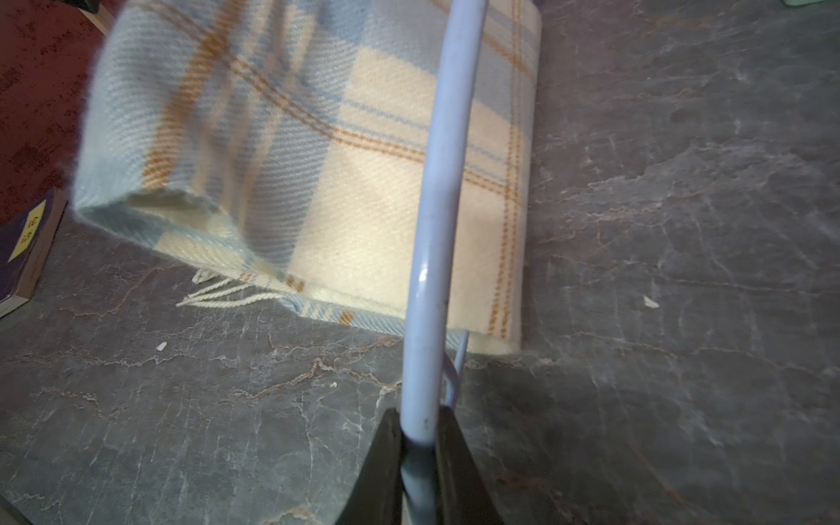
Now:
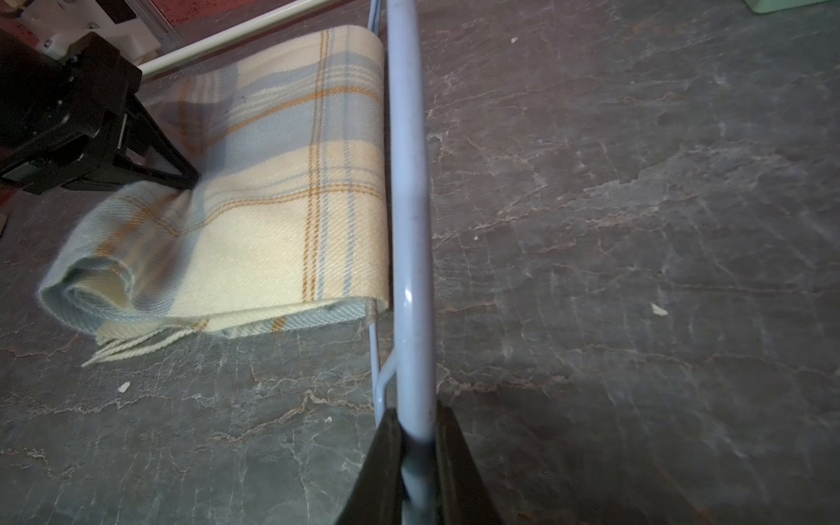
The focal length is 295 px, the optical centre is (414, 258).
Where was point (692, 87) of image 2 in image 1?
[711, 83]
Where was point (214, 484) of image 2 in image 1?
[233, 433]
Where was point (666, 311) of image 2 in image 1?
[657, 304]
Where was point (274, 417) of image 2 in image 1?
[287, 379]
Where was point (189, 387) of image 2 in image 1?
[216, 350]
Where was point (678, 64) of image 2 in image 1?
[699, 59]
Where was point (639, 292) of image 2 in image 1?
[633, 285]
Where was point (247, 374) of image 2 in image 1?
[265, 341]
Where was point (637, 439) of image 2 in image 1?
[615, 421]
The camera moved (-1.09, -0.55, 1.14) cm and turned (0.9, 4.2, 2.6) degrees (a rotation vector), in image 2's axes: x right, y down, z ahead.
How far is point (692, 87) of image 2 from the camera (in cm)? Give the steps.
Same point in image 1: (711, 83)
Lens distortion: small, but non-square pixels can throw off triangulation
Depth by eye ≈ 19.4 cm
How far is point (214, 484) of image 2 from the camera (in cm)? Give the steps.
Same point in image 1: (233, 433)
Lens distortion: small, but non-square pixels can throw off triangulation
Depth by eye ≈ 15.5 cm
